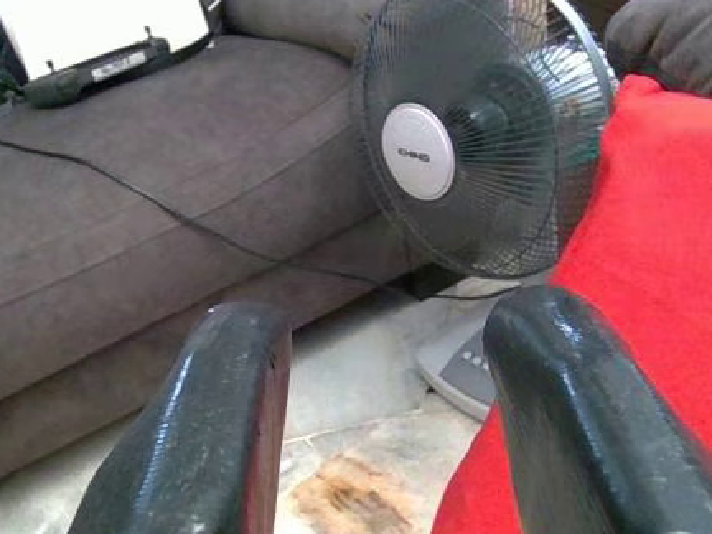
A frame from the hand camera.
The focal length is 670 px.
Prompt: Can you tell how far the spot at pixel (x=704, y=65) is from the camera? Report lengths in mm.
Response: 451 mm

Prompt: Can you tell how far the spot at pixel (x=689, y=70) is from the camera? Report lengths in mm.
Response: 461 mm

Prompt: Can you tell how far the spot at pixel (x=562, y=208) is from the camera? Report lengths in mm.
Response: 666 mm

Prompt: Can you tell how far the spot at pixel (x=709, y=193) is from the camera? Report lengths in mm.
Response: 407 mm

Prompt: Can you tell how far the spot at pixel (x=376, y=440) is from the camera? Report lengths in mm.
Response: 929 mm

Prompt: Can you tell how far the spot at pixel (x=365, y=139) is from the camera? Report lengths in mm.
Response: 789 mm

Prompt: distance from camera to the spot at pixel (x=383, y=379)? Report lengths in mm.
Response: 1022 mm

